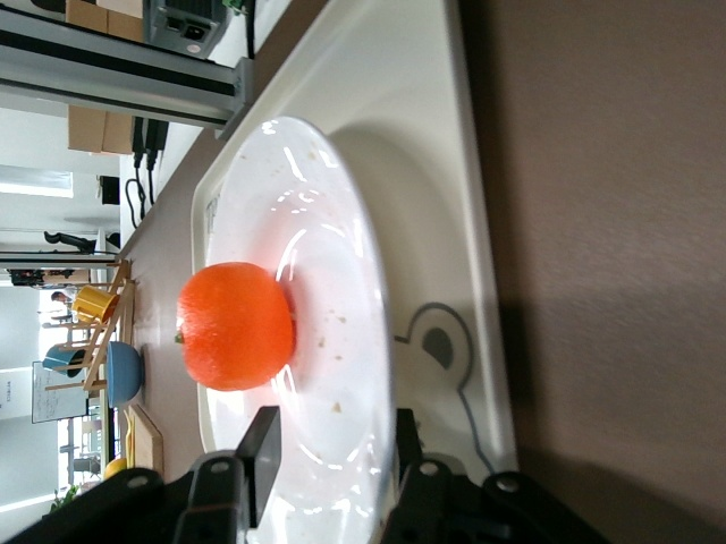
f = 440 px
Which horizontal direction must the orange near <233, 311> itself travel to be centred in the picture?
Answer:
right
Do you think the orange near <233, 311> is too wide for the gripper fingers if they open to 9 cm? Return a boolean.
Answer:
false
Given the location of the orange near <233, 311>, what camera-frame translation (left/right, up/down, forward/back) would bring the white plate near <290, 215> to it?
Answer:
3 cm to the left; 5 cm down; 1 cm back
